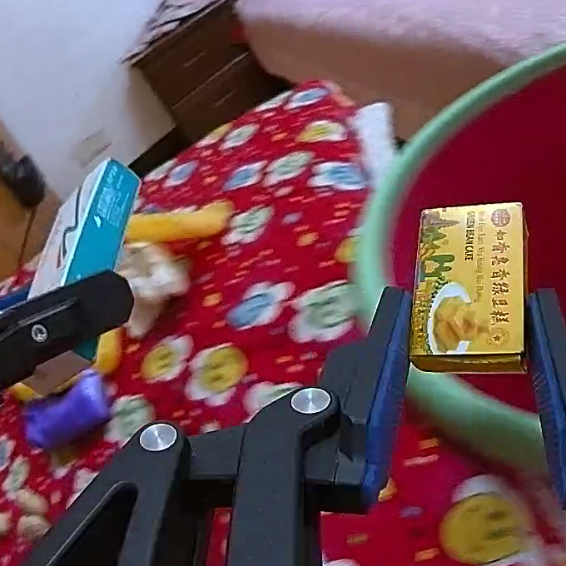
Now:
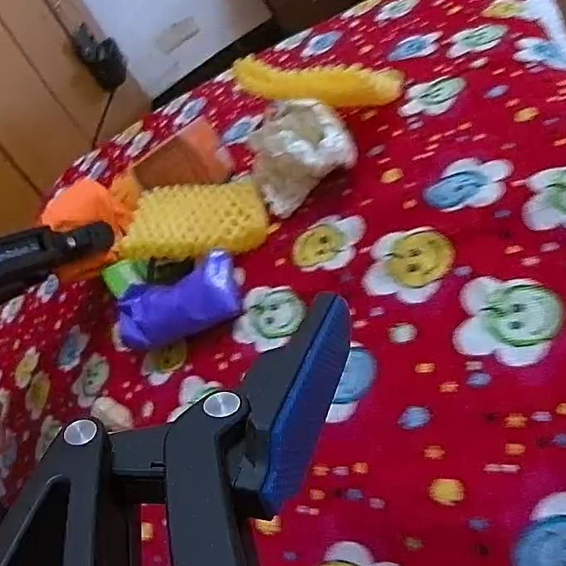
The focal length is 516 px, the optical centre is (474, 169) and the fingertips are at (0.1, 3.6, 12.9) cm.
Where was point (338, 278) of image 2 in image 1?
[170, 387]
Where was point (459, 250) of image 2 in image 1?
[250, 360]
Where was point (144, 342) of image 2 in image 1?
[45, 445]
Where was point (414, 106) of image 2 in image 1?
[235, 235]
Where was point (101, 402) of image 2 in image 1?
[24, 494]
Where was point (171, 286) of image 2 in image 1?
[61, 398]
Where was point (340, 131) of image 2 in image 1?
[167, 267]
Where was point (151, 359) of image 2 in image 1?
[56, 458]
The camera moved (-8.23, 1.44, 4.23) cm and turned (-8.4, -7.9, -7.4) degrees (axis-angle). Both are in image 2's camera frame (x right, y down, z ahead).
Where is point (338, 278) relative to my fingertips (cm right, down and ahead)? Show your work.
In image 1: (170, 387)
Lens distortion: too large to triangulate
Depth ≈ 21.9 cm
Right of the camera ≈ -6.0 cm
Down from the camera ≈ 4.8 cm
From the fingertips = (right, down, depth) − fingertips = (-6.0, 4.8, 21.9) − (0.1, 3.6, 12.9) = (-6.1, 1.2, 9.0) cm
Between the fingers? no
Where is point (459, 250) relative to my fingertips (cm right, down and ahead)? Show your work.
In image 1: (250, 360)
Lens distortion: too large to triangulate
Depth ≈ 20.8 cm
Right of the camera = (x − centre x) × depth ÷ focal length = (459 − 474) × 20.8 ÷ 516 = -0.6 cm
Down from the camera = (y − centre y) × depth ÷ focal length = (250 − 169) × 20.8 ÷ 516 = 3.3 cm
From the fingertips = (right, down, depth) − fingertips = (-0.6, 3.3, 20.8) − (0.1, 3.6, 12.9) = (-0.7, -0.3, 7.9) cm
Between the fingers? no
